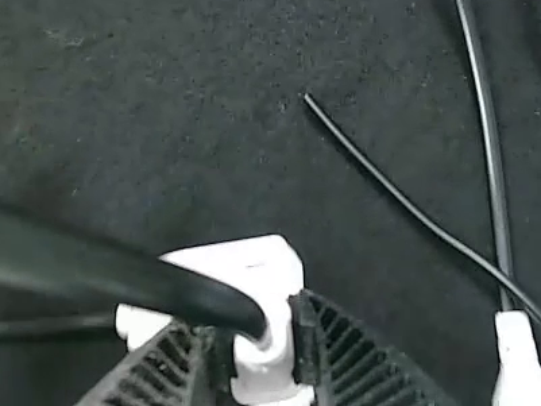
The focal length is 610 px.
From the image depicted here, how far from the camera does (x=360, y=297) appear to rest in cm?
19.0

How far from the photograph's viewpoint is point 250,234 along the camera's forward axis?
0.199 m

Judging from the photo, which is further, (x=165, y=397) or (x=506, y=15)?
(x=506, y=15)

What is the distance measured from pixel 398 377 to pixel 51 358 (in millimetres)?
133

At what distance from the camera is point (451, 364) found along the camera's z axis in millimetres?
181

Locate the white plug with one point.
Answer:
(235,270)

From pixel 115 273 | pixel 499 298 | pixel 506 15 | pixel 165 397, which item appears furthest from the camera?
pixel 506 15

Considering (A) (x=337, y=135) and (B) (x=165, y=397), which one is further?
(A) (x=337, y=135)

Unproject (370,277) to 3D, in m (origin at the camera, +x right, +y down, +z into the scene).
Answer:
(0.032, 0.023, 0.191)

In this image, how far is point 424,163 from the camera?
20.0cm

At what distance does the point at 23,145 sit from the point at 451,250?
5.82 inches

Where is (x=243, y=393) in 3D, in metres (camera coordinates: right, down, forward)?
(-0.006, 0.039, 0.125)

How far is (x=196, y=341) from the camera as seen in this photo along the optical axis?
11.4 centimetres

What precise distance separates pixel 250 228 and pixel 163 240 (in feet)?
0.093

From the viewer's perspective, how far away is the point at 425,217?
19.2 centimetres

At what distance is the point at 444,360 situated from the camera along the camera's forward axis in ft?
0.597

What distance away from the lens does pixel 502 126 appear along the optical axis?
0.200 m
